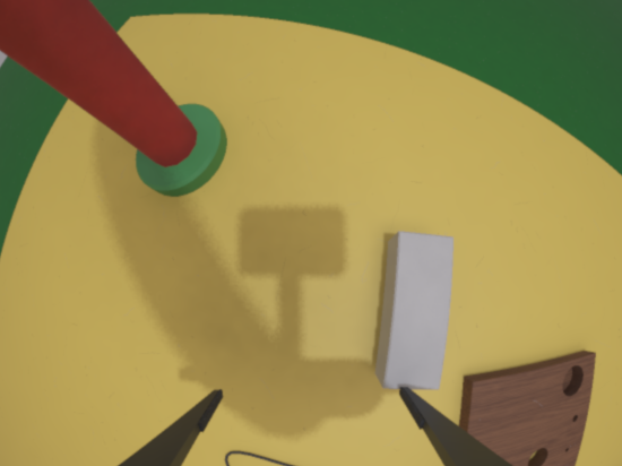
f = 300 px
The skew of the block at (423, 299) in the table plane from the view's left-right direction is 84 degrees.
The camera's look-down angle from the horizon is 77 degrees.
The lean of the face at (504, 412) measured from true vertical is 90 degrees.
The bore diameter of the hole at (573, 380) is 2.9 cm.
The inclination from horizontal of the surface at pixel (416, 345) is 0 degrees.
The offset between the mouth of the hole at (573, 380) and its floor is 1.7 cm.
